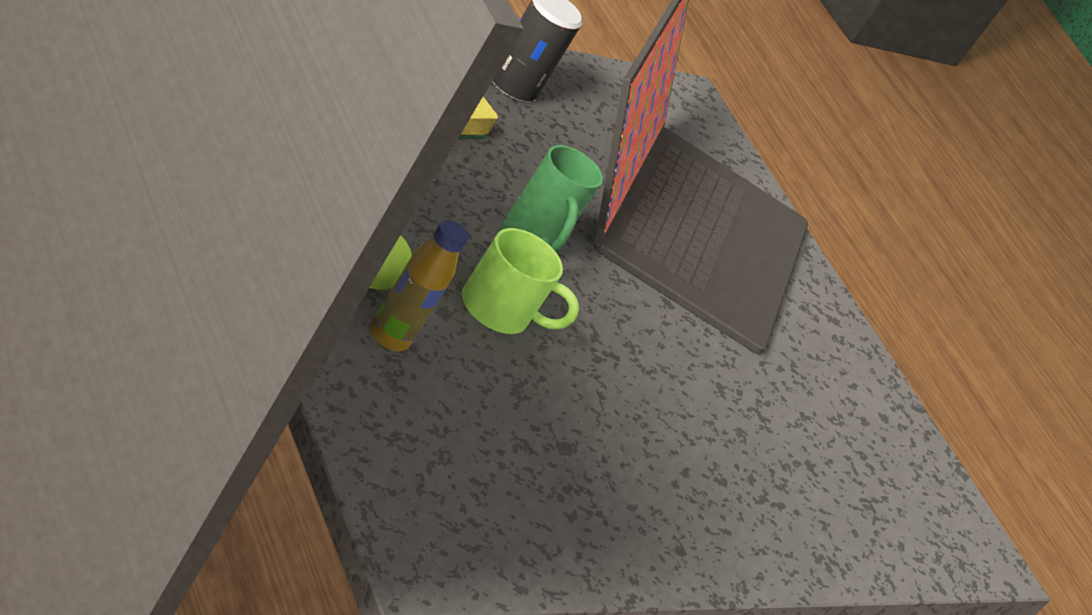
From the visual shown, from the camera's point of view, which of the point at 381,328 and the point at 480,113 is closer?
the point at 381,328

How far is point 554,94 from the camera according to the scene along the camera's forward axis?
2.31 m

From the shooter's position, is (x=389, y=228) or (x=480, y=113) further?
(x=480, y=113)

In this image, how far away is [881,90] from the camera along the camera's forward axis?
4.94 metres

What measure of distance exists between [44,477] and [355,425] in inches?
10.91

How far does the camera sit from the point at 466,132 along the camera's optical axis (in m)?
2.12

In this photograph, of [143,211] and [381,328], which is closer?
[143,211]

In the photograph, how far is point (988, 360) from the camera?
4.15m

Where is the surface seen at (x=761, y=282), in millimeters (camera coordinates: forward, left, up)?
(2197, -253, 29)

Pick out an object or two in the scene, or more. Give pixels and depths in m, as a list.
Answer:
- bottle (419,288): 1.741 m

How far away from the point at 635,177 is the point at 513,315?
0.40 m

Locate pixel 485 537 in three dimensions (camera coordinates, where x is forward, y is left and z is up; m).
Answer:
(1.660, 0.054, -0.204)

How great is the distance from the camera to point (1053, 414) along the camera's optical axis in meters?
4.11

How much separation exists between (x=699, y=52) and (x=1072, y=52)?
186.1 cm

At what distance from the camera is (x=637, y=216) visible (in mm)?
2166

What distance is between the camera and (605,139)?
90.09 inches

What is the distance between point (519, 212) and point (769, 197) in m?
0.47

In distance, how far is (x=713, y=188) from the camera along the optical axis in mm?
2306
